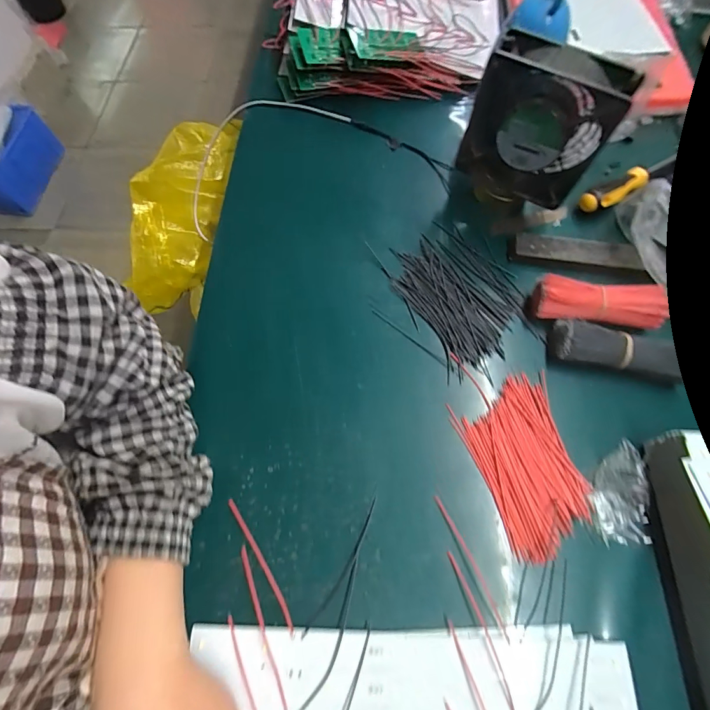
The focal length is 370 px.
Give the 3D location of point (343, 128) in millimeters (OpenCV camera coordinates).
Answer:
(-15, -291, 474)

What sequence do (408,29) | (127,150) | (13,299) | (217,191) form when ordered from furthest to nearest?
1. (127,150)
2. (217,191)
3. (408,29)
4. (13,299)

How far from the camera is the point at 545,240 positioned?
0.396 m

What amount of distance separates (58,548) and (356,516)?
203mm

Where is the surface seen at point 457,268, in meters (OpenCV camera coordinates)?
(0.111, -0.094, 0.401)

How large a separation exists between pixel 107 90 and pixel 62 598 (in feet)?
6.741

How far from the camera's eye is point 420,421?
1.130ft

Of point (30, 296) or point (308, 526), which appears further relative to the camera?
point (308, 526)

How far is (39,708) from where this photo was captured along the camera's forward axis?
0.197 metres

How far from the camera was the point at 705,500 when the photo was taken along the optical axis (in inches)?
10.65

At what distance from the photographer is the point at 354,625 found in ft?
0.929

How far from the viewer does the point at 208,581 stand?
296mm

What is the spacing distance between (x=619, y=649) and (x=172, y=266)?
78.2 centimetres

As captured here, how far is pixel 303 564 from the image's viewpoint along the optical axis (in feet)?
0.991

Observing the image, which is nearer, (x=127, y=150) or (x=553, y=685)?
(x=553, y=685)

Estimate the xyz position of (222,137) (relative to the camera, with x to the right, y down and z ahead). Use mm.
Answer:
(-259, -426, 723)

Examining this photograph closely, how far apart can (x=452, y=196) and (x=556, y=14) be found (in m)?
0.179

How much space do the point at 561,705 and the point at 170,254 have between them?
0.780m

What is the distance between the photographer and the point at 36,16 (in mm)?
1697

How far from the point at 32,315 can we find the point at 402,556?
0.303 meters

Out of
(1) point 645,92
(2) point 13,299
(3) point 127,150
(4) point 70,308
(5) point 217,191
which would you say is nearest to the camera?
(2) point 13,299

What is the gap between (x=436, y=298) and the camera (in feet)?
1.260
